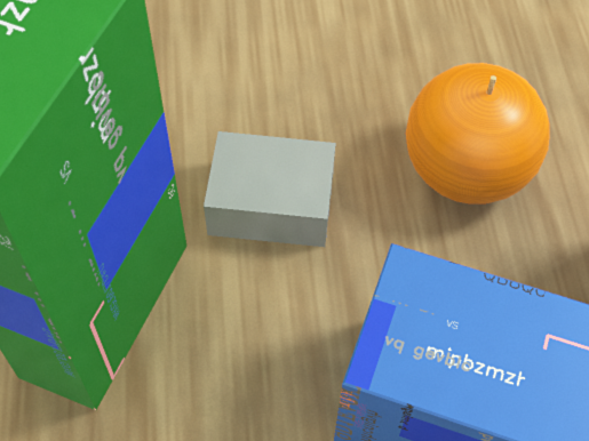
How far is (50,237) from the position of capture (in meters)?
0.293

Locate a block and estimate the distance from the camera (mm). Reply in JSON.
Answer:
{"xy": [270, 189], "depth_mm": 421}

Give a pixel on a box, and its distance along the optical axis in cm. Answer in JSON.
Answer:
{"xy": [519, 383], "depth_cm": 32.9}

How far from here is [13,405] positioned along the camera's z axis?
1.295 ft

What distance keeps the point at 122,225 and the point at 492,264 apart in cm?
17.7

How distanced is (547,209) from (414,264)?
0.403ft

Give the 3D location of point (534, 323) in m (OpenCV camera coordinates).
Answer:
(0.088, 0.038, 0.341)

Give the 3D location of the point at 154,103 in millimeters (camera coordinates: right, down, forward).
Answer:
(-50, -42, 335)

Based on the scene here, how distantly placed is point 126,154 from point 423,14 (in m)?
0.244

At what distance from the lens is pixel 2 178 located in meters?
0.252

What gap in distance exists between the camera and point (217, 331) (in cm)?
41.3

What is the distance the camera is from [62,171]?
0.285m

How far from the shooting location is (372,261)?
43.2 centimetres

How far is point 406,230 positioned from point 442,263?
87 millimetres

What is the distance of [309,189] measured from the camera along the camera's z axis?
421 mm

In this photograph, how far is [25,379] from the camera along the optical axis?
39.7 cm
